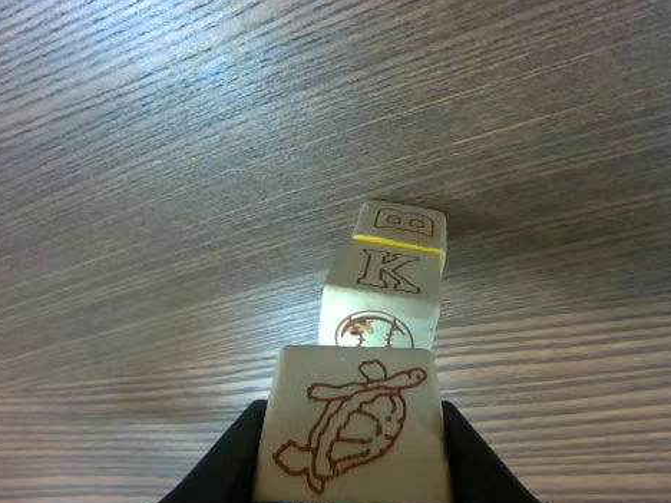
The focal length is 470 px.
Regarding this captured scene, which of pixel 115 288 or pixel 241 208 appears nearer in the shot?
pixel 241 208

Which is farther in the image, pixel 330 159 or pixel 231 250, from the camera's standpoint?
pixel 231 250

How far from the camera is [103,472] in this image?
29.2 centimetres

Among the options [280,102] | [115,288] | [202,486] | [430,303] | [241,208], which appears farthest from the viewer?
[115,288]

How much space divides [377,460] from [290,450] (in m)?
0.014

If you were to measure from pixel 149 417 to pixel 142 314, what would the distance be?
7.2 centimetres

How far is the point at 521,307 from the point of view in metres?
0.177

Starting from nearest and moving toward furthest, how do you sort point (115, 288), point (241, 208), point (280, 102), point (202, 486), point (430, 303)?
point (202, 486)
point (430, 303)
point (280, 102)
point (241, 208)
point (115, 288)

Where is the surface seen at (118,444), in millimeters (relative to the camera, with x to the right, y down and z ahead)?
(-126, 113, 274)

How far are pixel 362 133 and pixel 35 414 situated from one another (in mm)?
258

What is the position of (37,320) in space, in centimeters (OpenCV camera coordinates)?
(-14.9, 3.5, 23.8)

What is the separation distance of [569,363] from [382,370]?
0.437ft

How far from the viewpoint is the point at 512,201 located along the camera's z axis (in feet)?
0.519

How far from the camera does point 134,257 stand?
8.07 inches

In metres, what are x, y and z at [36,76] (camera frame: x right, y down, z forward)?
(-0.110, -0.065, 0.175)

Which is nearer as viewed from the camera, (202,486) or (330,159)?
(202,486)

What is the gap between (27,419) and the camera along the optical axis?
0.281 metres

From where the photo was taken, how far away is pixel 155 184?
185mm

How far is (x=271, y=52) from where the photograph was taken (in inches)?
6.01

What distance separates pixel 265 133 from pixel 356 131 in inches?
1.28

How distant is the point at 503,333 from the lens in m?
0.184

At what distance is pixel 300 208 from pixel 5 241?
144mm

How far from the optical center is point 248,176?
175 mm
